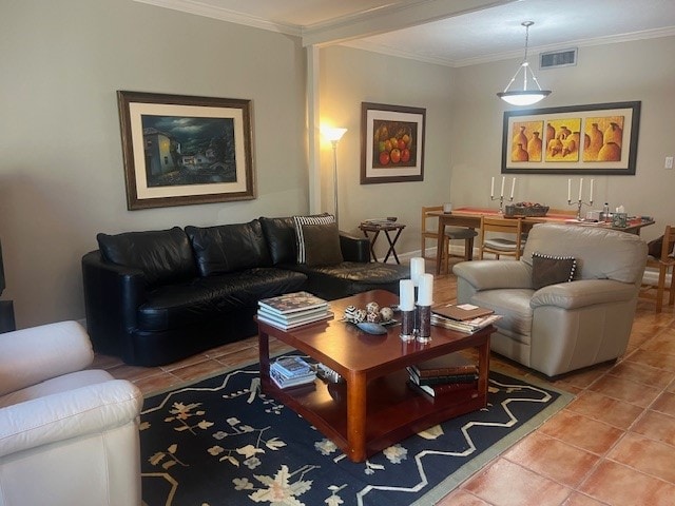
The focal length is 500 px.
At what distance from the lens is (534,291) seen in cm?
344

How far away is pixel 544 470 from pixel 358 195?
4035mm

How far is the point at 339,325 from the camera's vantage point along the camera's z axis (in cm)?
266

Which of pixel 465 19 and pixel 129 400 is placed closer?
pixel 129 400

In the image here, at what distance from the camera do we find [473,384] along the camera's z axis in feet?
8.81

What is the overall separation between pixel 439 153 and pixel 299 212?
2545 millimetres

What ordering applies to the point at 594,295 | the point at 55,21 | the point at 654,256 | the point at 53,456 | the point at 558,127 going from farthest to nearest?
the point at 558,127 > the point at 654,256 > the point at 55,21 > the point at 594,295 > the point at 53,456

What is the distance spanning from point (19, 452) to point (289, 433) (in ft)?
4.09

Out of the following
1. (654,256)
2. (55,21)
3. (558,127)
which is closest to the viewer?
(55,21)

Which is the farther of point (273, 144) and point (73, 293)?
point (273, 144)

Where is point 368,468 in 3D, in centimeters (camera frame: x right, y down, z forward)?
(14, 94, 217)

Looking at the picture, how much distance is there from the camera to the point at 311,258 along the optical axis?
4402mm

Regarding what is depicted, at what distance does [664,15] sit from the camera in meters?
4.49

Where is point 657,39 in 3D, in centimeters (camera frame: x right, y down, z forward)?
(323, -215, 503)

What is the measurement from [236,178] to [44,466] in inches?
133

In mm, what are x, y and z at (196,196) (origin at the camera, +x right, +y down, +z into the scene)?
(-1227, -492, 4348)

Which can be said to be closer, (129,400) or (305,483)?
(129,400)

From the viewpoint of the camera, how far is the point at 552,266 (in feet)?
11.1

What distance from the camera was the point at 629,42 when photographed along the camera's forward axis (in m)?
5.20

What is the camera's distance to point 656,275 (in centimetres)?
529

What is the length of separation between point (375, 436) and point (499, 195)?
16.2 ft

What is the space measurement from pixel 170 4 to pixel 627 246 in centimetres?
379

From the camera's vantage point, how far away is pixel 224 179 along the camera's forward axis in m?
4.52
